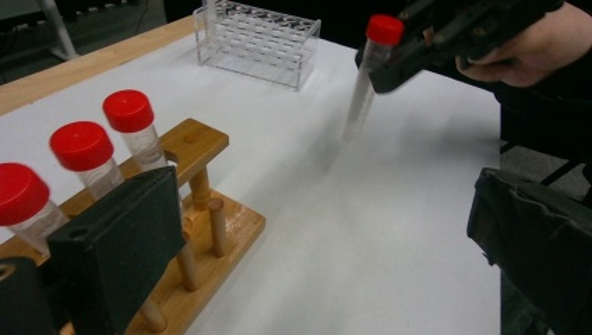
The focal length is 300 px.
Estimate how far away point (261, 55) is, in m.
0.413
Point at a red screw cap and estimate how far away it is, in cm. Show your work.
Position in the image: (23, 187)
Opposite edges: (25, 166), (25, 219)
Span in pixels = 219 - 166 = 53 px
Physical span ~ 1.9 cm
Depth = focal length * physical span / span in pixels = 300 * 1.9 / 53 = 10.8 cm
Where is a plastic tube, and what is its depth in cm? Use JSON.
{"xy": [386, 25], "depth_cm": 18.4}
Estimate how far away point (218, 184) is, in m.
0.287
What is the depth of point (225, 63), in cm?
44.1
